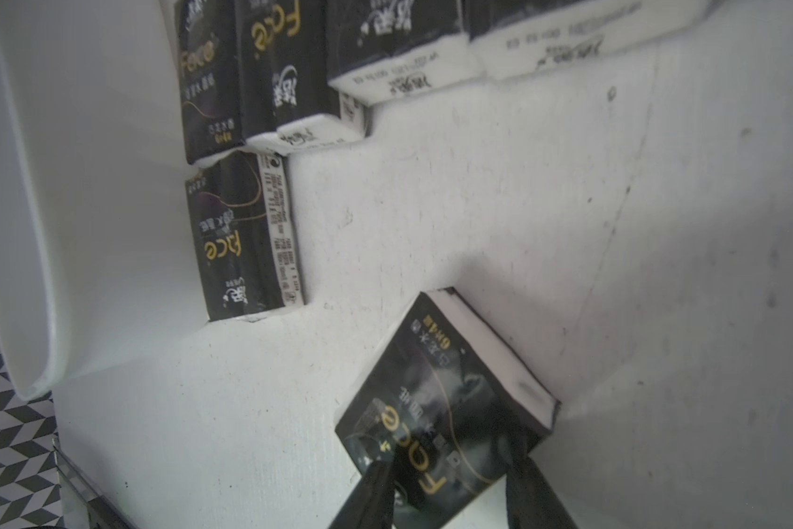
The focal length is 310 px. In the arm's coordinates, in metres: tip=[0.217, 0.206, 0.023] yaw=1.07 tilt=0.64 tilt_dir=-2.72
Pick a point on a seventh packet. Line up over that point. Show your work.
Seventh packet: pixel (443, 386)
Spot straight below the gripper: (438, 468)
Gap right in the picture ≈ 0.007 m
Gap up in the picture ≈ 0.028 m
Picture right, in the arm's axes = (cos(yaw), sin(yaw)) = (cos(1.07), sin(1.07)) = (0.480, 0.877)
Picture up, in the arm's axes = (-sin(yaw), cos(yaw)) = (-0.877, 0.480)
Move = gap right × picture right + gap up × picture up = 0.007 × (0.480, 0.877) + 0.028 × (-0.877, 0.480) = (-0.021, 0.020) m
Goal = tip + move = (0.217, 0.206) + (-0.021, 0.020) = (0.196, 0.226) m
Length of the move = √((-0.021)² + 0.020²) = 0.029 m
Lined up to begin with (within 0.02 m)? 0.029 ≥ 0.02, so no
